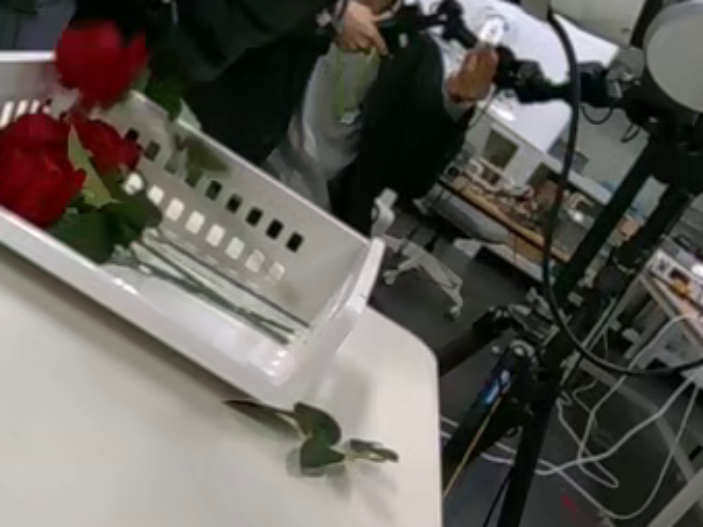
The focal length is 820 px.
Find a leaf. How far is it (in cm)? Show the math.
Location: (314, 424)
Opposite edges: (294, 414), (341, 437)
Span in pixels = √((341 − 294)² + (437 − 414)²) = 52 px
True span ≈ 4.4 cm
Depth = focal length × true span ÷ span in pixels = 820 × 4.4 ÷ 52 = 69.4 cm
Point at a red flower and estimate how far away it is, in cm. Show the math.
Location: (100, 63)
Opposite edges: (57, 66), (146, 66)
Span in pixels = 146 − 57 = 89 px
True span ≈ 7.5 cm
Depth = focal length × true span ÷ span in pixels = 820 × 7.5 ÷ 89 = 69.1 cm
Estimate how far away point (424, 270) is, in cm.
447.3
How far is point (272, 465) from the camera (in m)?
0.618
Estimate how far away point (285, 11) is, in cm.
60.4
